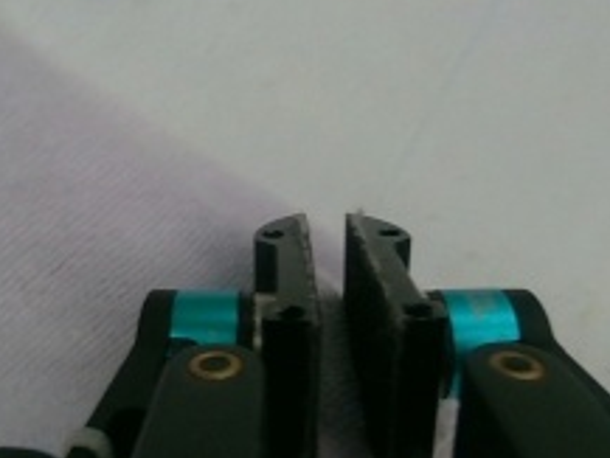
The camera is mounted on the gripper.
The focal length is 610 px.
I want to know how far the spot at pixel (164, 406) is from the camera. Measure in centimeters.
6.2 centimeters.
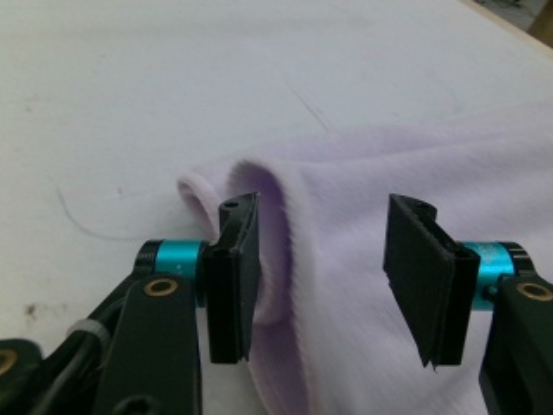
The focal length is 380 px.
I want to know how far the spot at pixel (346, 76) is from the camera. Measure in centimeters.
27.4 centimeters.
